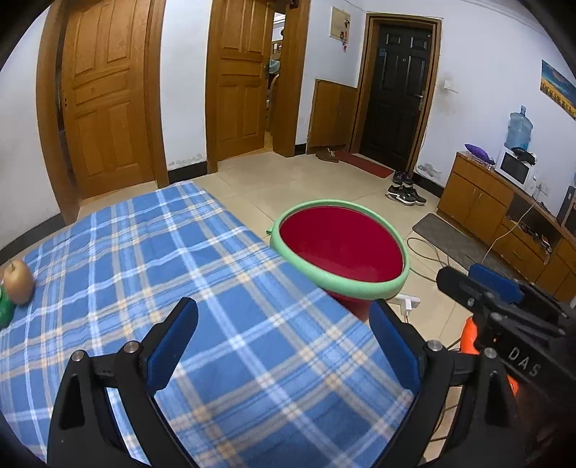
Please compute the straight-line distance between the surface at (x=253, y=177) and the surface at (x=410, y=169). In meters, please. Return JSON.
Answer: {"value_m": 1.73}
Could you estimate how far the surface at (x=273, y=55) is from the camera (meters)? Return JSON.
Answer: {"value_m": 1.84}
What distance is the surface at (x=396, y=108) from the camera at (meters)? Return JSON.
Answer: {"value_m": 2.03}
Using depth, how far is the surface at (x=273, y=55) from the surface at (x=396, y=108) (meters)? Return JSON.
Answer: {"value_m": 1.53}
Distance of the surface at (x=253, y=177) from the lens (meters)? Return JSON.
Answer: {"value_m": 1.77}
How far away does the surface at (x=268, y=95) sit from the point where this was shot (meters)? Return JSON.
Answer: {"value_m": 2.18}
